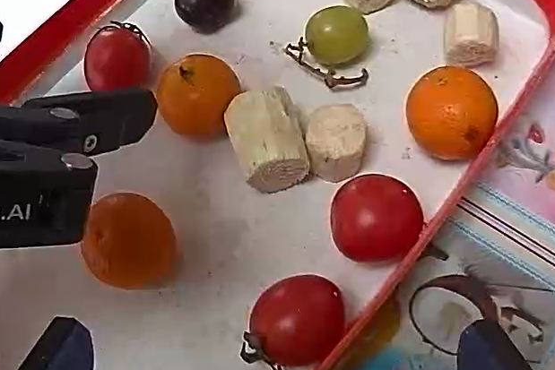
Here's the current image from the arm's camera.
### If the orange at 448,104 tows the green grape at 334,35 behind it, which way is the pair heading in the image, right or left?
right

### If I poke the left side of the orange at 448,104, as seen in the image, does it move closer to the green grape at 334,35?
no

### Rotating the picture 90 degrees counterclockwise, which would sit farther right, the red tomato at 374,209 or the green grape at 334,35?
the red tomato

